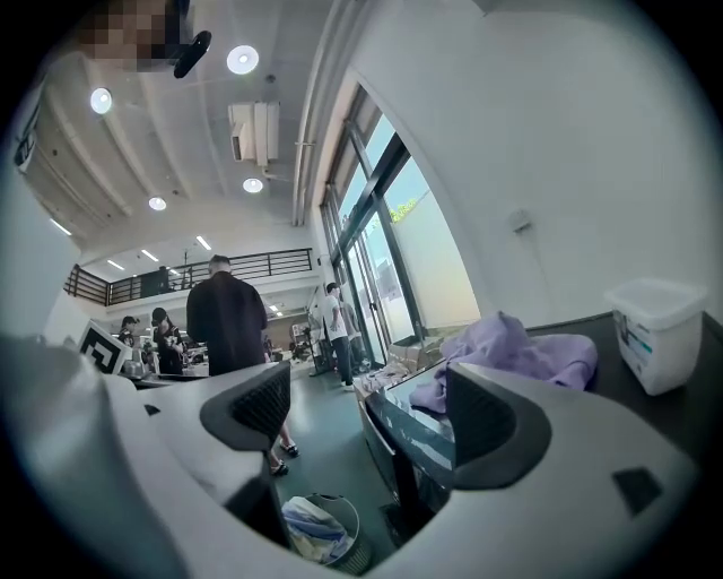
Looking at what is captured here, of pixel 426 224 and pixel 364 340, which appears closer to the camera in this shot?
pixel 426 224

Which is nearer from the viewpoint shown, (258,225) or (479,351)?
(479,351)

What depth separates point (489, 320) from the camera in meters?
0.268

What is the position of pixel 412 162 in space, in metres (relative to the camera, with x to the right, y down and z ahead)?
(0.481, -1.206, 1.465)

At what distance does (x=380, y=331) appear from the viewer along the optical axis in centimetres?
266.3

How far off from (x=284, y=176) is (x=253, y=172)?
880mm

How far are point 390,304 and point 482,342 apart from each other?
6.951 feet

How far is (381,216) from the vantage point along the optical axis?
2.076 m

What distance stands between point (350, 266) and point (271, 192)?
3.673 m

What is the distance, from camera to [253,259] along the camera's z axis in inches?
176.78

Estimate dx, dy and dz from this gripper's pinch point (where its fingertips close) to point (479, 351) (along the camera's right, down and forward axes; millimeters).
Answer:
(188, 55, 122)

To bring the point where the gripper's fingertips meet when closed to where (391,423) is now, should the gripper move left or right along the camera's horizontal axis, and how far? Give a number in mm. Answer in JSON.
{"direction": "right", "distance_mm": 49}

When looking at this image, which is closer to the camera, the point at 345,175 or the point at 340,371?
the point at 340,371

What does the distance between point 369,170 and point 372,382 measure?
254.9 cm

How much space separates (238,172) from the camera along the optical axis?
350.6 centimetres

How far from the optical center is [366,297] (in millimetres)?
3019

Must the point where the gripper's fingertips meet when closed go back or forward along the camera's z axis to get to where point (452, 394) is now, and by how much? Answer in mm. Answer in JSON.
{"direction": "back", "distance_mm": 37}

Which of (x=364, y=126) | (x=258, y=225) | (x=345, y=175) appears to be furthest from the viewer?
(x=258, y=225)

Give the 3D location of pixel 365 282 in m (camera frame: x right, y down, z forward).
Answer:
(0.011, -0.012, 2.857)

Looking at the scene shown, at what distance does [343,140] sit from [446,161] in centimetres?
316.9

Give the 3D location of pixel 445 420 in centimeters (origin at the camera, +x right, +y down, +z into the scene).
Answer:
(11.5, 19.5, 18.9)

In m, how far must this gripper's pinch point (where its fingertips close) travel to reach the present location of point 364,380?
1.458

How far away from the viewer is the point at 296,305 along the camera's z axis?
492.2 cm

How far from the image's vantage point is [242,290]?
97.6 centimetres

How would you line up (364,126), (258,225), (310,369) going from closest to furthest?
(364,126)
(310,369)
(258,225)

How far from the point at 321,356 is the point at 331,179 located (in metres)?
4.489

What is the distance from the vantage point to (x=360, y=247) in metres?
2.878
